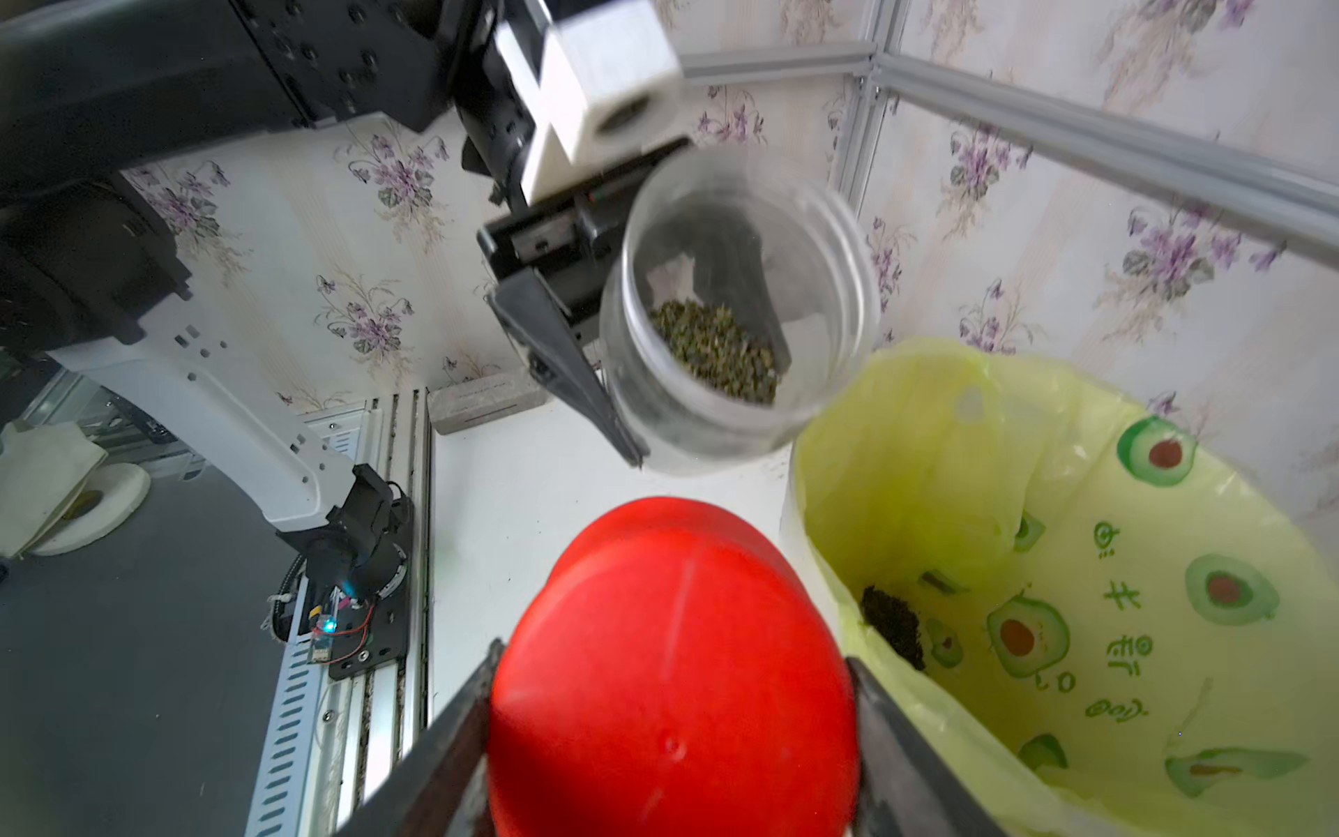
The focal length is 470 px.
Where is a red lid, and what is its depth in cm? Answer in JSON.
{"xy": [676, 702], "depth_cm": 7.5}
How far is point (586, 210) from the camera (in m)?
0.18
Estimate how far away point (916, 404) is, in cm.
35.7
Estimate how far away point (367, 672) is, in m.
0.47
